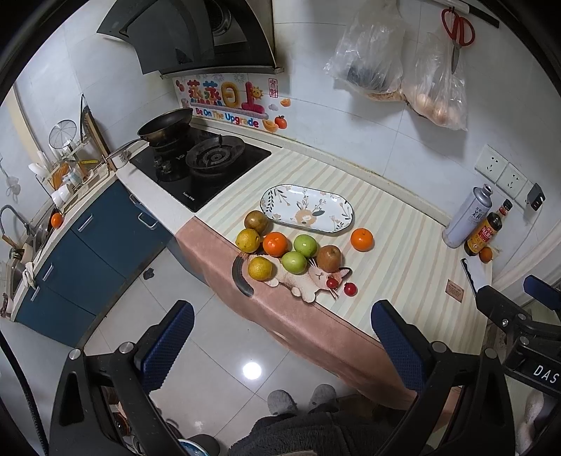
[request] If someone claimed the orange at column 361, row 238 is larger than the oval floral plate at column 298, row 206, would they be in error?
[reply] yes
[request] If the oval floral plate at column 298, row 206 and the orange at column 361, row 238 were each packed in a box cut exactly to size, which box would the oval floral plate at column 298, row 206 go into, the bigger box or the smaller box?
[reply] the bigger box
